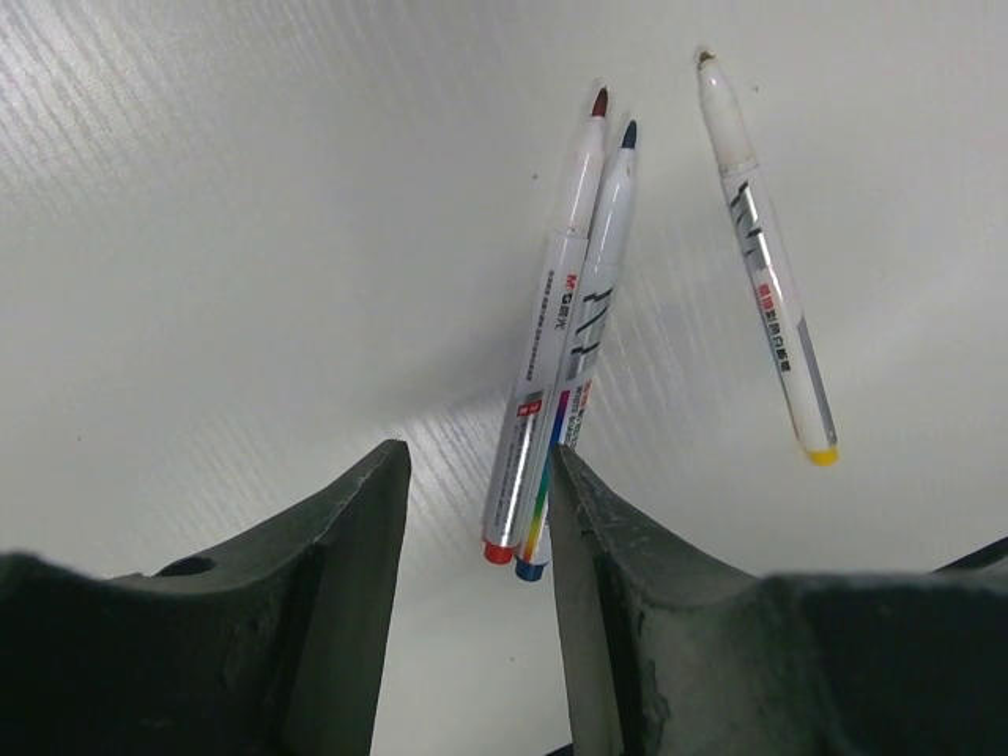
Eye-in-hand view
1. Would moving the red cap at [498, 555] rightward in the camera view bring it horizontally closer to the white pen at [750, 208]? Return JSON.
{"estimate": "yes"}
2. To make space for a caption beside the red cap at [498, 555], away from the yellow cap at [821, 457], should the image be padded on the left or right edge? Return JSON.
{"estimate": "left"}
